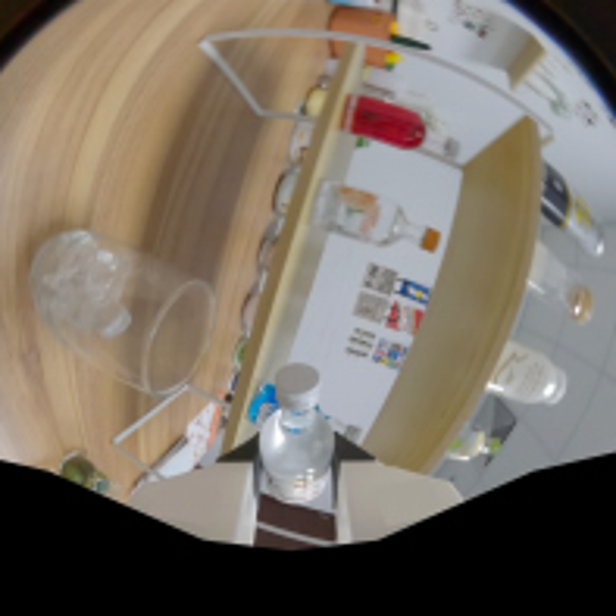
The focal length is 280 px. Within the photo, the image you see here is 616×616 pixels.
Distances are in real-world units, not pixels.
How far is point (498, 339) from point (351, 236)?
0.133 m

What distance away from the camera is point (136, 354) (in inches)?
3.65

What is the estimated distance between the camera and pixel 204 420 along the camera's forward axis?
1.957 ft

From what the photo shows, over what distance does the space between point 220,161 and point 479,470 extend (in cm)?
256.3

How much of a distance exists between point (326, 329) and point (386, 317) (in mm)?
463

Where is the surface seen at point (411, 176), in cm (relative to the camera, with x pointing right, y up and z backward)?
(78.8, 97.9, -177.9)

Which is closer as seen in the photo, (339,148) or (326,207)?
(326,207)

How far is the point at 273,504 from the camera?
2.372 m

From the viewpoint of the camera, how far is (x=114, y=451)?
0.252 metres

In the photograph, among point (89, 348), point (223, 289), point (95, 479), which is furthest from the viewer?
point (223, 289)

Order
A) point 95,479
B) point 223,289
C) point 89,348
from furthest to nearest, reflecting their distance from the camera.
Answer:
1. point 223,289
2. point 95,479
3. point 89,348

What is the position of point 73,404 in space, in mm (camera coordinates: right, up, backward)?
(-226, -97, -177)

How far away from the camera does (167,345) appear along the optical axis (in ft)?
0.478

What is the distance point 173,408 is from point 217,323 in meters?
0.181

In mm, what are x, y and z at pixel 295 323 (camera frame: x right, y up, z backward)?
(-15, -19, -325)

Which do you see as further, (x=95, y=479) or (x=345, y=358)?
(x=345, y=358)

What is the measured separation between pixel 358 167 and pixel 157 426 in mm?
2015

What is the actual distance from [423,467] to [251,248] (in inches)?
19.29

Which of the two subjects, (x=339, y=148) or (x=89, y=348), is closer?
(x=89, y=348)

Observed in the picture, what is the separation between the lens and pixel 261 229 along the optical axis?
0.559 metres

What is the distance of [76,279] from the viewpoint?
0.097 metres

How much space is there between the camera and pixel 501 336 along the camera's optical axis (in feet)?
0.521

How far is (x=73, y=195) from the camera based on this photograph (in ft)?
0.420
